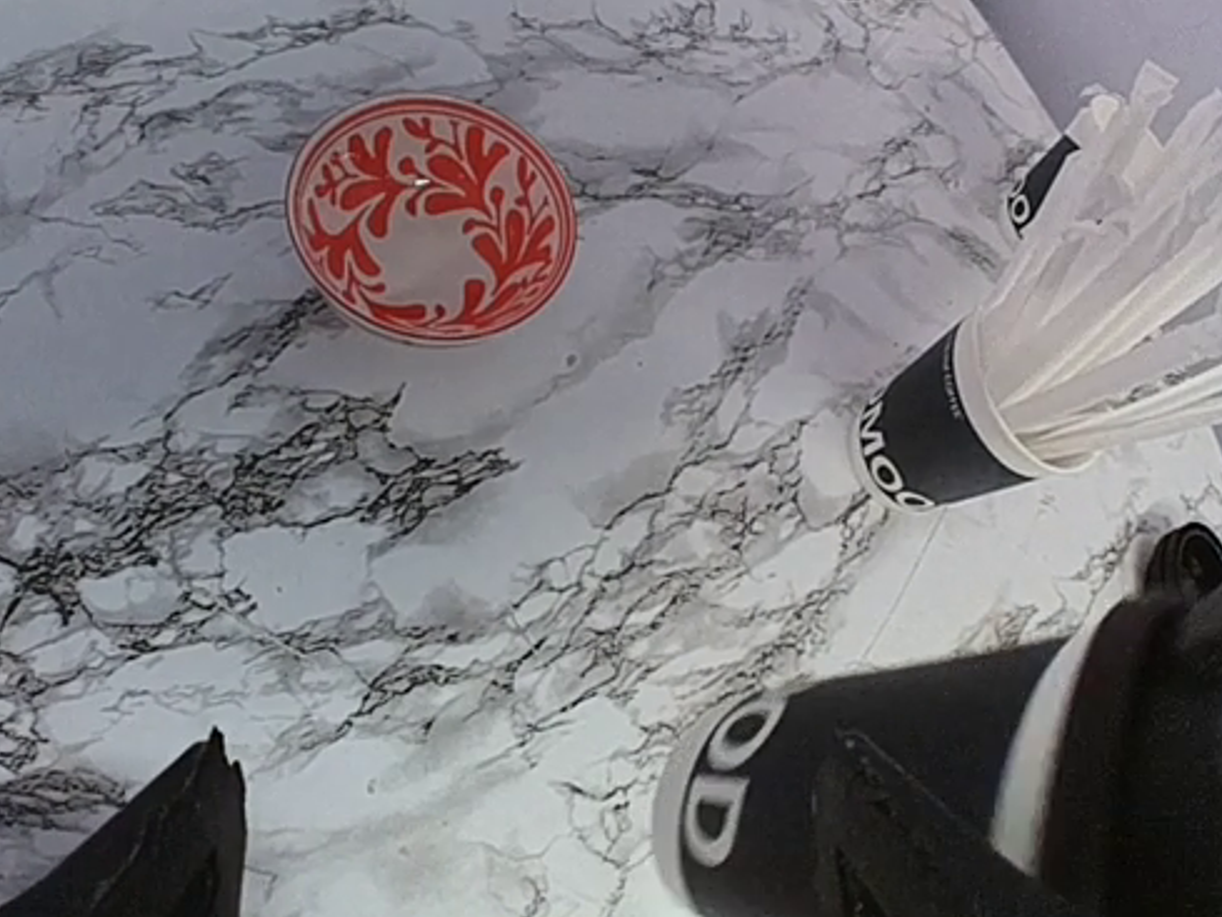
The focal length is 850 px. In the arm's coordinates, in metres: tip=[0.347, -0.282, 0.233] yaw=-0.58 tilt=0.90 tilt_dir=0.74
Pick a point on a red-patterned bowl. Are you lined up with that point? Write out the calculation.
Red-patterned bowl: at (431, 211)
Spot straight below the gripper: (359, 740)
Offset right in the image ≈ 0.020 m
Offset up in the image ≈ 0.222 m
Image right, in the arm's axes = (cos(yaw), sin(yaw)) = (cos(-0.58), sin(-0.58)) = (0.836, -0.548)
Image up, in the arm's axes = (-sin(yaw), cos(yaw)) = (0.548, 0.836)
Move = offset right · image right + offset up · image up = 0.020 · (0.836, -0.548) + 0.222 · (0.548, 0.836) = (0.138, 0.175) m
New position = tip + move = (0.347, -0.282) + (0.138, 0.175) = (0.485, -0.107) m
Length of the move = √(0.138² + 0.175²) = 0.223 m
Lined up (within 0.02 m)? 0.223 ≥ 0.02, so no
